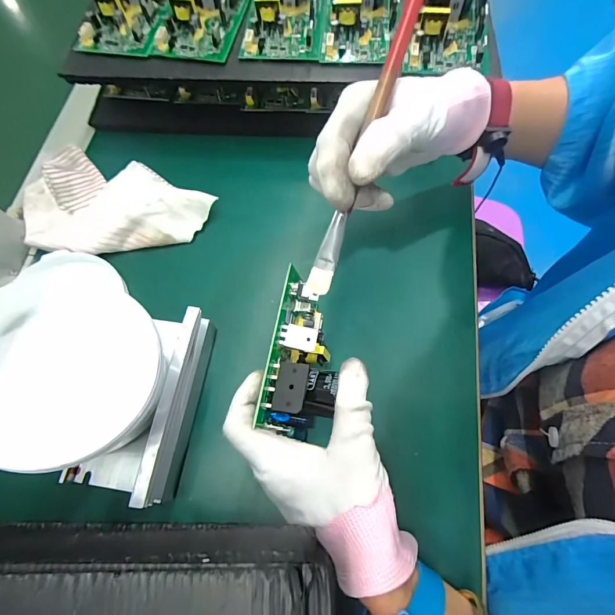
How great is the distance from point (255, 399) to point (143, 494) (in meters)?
0.09

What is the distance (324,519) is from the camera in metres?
0.20

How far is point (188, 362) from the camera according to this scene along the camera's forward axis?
255mm

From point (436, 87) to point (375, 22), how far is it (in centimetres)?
16.3

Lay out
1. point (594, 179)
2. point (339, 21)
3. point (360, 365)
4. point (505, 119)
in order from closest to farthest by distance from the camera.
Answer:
point (360, 365)
point (505, 119)
point (594, 179)
point (339, 21)

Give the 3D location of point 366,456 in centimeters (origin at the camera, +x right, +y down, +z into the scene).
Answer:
(3.4, 8.5, 20.7)

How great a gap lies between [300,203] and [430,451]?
0.24 meters

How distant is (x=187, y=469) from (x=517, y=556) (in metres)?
0.23

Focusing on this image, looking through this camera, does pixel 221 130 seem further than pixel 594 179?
Yes

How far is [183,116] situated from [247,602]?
0.42 meters

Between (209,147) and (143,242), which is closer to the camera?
(143,242)

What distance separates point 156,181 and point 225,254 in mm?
105

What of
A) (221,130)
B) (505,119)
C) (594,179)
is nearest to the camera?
(505,119)

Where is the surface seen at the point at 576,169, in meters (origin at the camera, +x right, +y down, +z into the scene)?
(0.219, -0.112, 0.294)

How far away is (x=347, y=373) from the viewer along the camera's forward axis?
0.727ft

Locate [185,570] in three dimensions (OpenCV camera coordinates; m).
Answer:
(-0.048, 0.103, 0.142)

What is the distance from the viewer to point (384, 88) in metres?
0.21

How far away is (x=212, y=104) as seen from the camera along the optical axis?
1.267 feet

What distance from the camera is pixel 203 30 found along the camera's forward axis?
33.9 centimetres

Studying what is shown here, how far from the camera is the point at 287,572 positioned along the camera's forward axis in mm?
141

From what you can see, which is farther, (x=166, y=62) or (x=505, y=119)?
(x=166, y=62)

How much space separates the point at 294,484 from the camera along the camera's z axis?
0.20m

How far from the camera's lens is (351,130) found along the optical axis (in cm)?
21.7
